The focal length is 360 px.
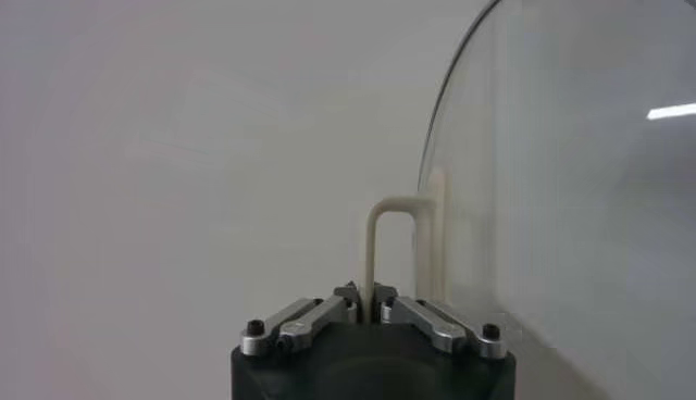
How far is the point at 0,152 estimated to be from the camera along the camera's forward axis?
0.565 m

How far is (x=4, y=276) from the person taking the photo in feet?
1.849

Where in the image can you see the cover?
[566,175]

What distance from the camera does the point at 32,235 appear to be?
0.560m

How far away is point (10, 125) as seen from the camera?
22.19 inches
